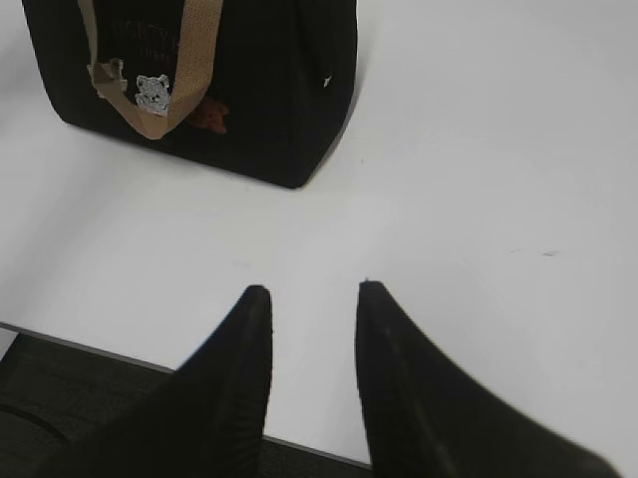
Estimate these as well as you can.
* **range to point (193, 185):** 16.9 inches.
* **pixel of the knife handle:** Not found.
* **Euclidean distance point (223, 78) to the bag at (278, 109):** 1.8 inches.
